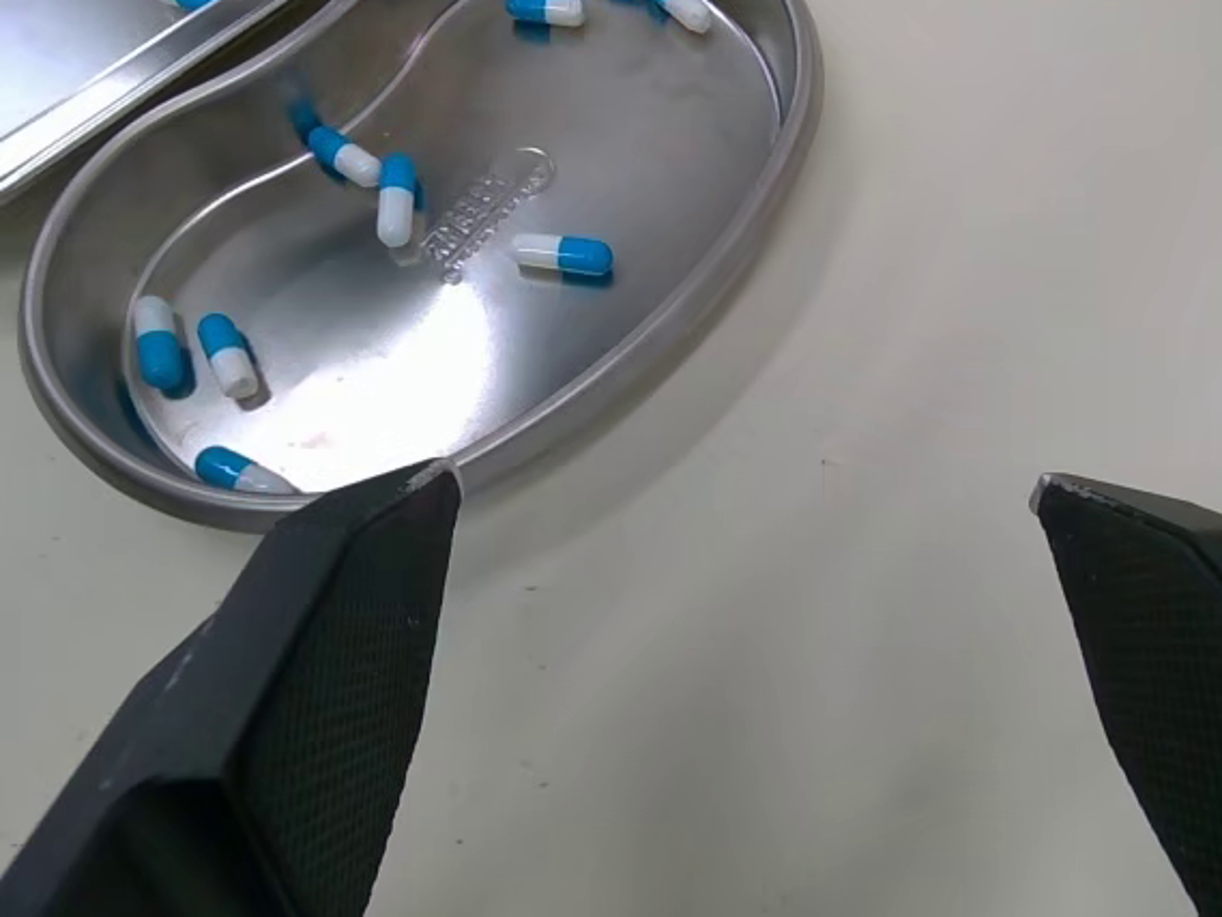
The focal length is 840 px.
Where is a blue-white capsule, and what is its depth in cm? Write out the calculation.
Pixel: (222, 469)
Endpoints: (195, 462), (284, 479)
Size in the image = √((284 − 195)² + (479 − 462)²) = 91 px
True size ≈ 1.7 cm
Distance = focal length × true size ÷ size in the image = 840 × 1.7 ÷ 91 = 15.7 cm
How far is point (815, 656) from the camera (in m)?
0.15
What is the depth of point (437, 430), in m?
0.17
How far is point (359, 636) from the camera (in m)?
0.07
